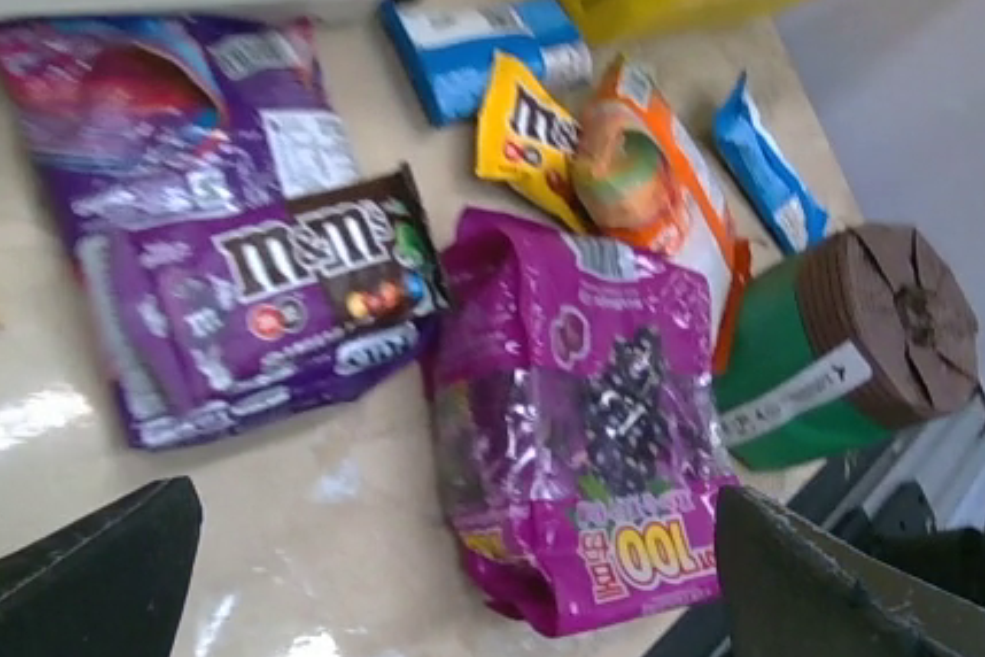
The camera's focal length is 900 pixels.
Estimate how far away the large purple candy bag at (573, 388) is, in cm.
35.5
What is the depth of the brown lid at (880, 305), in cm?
44.3
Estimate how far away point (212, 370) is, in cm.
28.7
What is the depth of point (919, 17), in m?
0.70
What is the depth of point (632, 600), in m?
0.34
